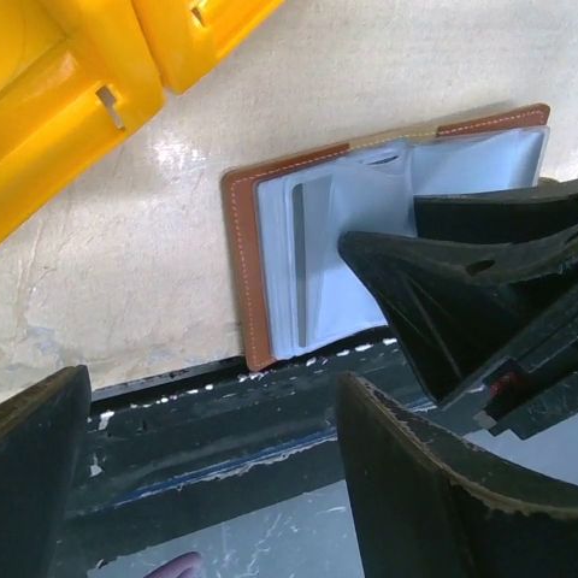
Operator: How far do I shift left or right to line up with the wallet?
1) right by 39 millimetres 2) left by 39 millimetres
Robot: 1
Operator: Ignoring left-right and up-down, how far ahead of the fingers along the tool axis is the wallet?
1) 48 millimetres 2) 92 millimetres 3) 178 millimetres
Robot: 2
